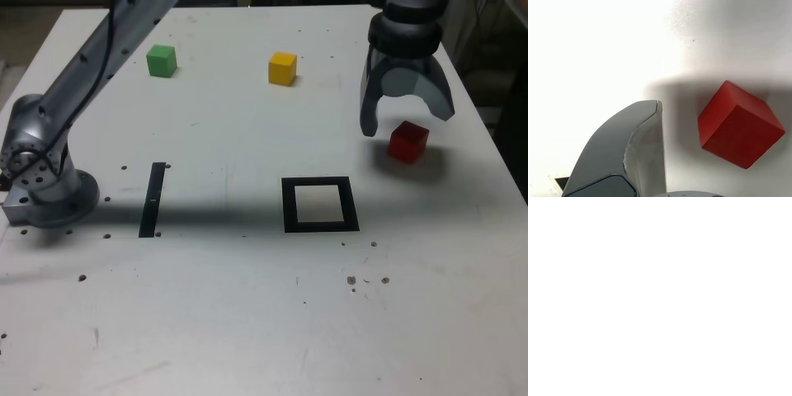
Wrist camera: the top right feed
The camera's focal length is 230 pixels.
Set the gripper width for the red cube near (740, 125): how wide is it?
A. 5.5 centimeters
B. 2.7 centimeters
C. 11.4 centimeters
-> A
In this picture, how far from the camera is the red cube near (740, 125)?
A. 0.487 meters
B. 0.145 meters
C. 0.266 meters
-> B
